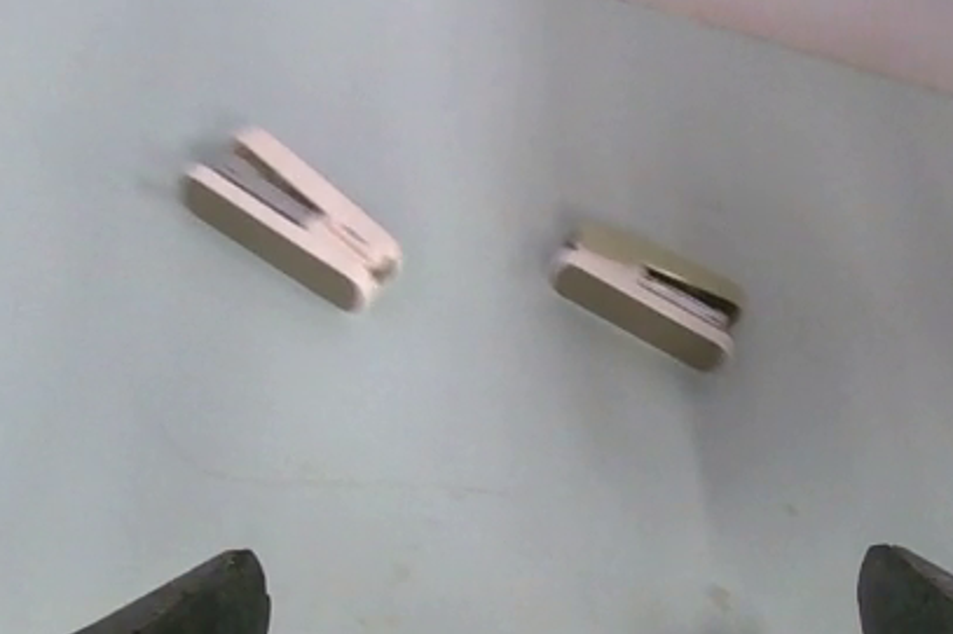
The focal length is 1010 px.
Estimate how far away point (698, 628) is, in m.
0.481
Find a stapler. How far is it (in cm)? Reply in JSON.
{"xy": [263, 200], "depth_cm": 48.2}
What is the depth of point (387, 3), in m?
0.609
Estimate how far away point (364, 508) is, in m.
0.451
